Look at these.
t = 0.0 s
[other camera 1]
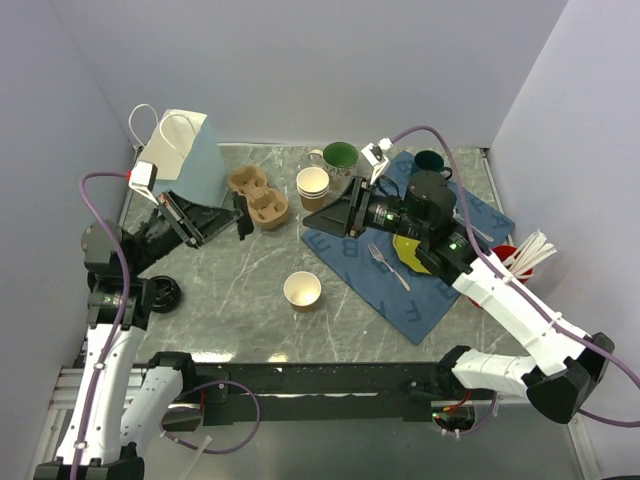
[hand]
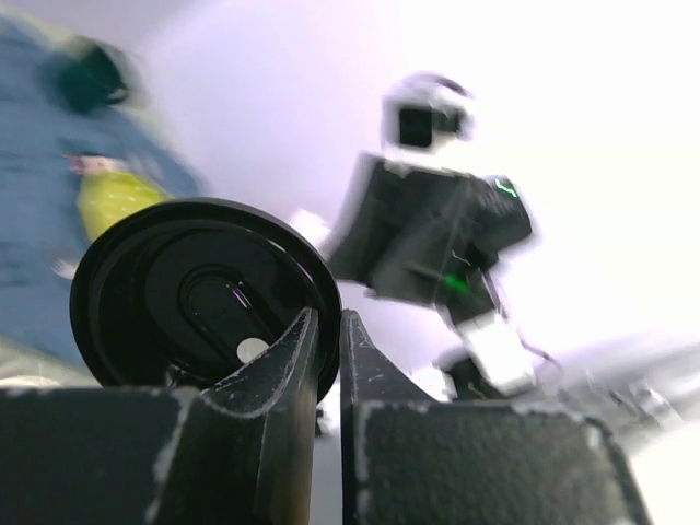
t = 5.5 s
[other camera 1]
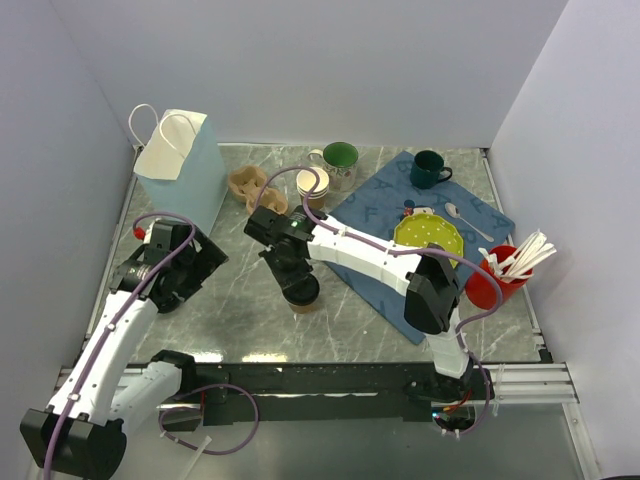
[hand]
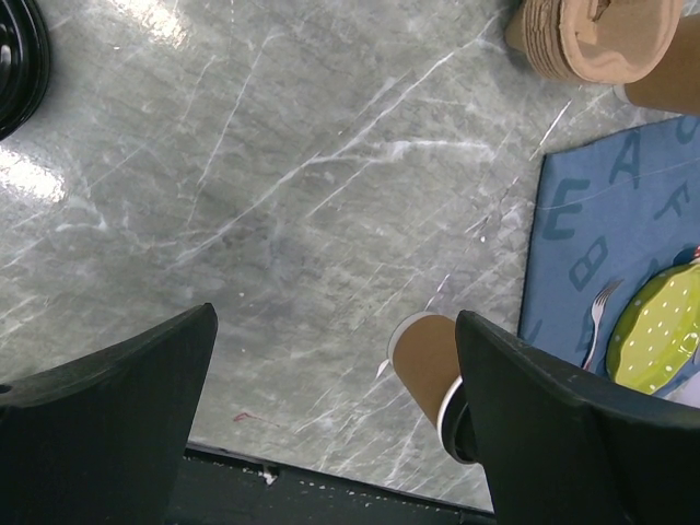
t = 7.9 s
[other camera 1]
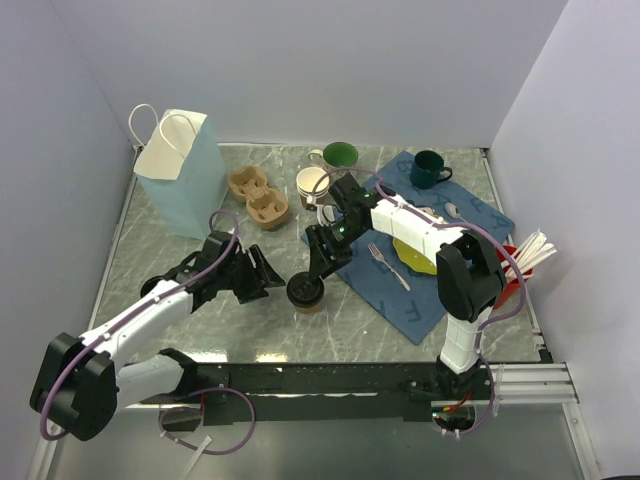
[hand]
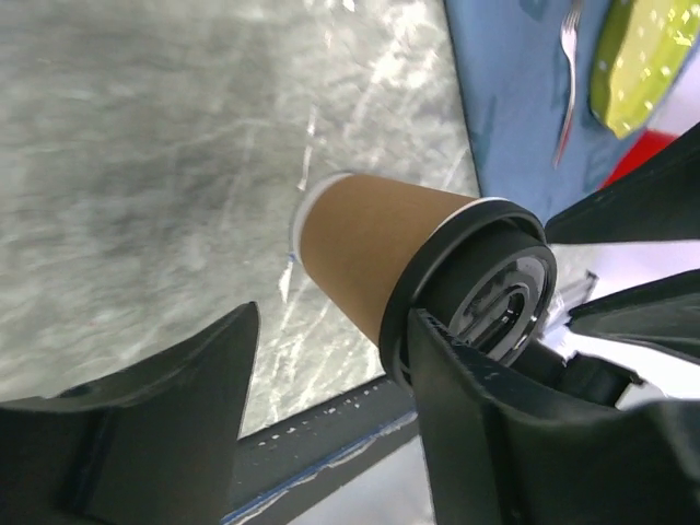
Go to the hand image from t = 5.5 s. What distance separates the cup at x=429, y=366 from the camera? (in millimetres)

315 millimeters

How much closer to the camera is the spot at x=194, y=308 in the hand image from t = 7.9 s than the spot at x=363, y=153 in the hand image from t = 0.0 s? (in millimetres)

633 millimeters

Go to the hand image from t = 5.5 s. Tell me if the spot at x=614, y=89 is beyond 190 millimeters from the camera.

Yes

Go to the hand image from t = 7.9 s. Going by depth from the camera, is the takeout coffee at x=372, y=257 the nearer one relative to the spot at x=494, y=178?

Yes

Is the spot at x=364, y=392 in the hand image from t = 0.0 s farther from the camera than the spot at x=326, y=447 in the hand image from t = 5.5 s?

No

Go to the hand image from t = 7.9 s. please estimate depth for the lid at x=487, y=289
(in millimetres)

155 millimeters

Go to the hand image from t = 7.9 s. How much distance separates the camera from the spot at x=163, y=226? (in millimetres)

179 millimeters

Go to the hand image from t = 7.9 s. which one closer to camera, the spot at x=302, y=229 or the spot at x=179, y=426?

The spot at x=179, y=426

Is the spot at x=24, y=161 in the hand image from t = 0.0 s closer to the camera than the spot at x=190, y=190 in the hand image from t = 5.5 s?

No

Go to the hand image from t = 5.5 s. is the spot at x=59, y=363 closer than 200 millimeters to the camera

No

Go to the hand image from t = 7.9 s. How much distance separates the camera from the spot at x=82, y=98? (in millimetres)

140 millimeters

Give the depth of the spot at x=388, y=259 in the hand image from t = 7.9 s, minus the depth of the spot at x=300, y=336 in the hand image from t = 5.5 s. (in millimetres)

-164 millimeters

